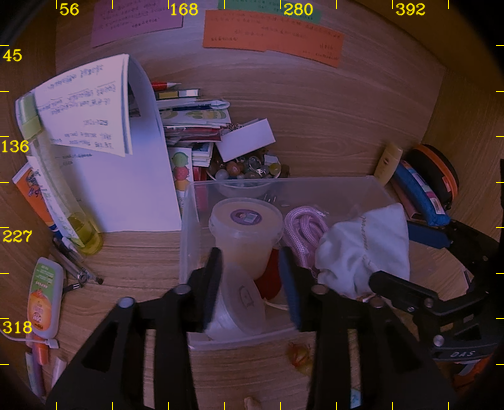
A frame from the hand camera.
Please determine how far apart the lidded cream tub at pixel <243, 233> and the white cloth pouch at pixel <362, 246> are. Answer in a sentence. As the crow flies, the lidded cream tub at pixel <243, 233> to the white cloth pouch at pixel <362, 246> is 0.098 meters.
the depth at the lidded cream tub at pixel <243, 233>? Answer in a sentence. The camera is separated from the lidded cream tub at pixel <243, 233> by 0.155 meters.
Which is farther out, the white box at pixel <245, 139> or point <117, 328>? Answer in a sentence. Looking at the white box at pixel <245, 139> and point <117, 328>, the one further back is the white box at pixel <245, 139>.
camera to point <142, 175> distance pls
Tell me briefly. The distance between the lens and point <142, 175> is 0.179 meters.
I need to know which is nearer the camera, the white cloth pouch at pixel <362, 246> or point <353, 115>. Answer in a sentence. Out of the white cloth pouch at pixel <362, 246> and point <353, 115>, closest to the camera is the white cloth pouch at pixel <362, 246>.
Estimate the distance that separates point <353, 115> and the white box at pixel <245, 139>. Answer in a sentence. The distance of point <353, 115> from the white box at pixel <245, 139> is about 0.221 meters.
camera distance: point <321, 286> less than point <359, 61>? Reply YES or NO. YES.
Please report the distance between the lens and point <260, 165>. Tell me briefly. The range from the camera to point <260, 165> is 0.259 meters.
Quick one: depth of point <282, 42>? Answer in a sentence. The estimated depth of point <282, 42> from the camera is 0.200 meters.
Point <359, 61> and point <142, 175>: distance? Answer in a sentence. Measured point to point, point <359, 61> and point <142, 175> are 0.363 meters apart.
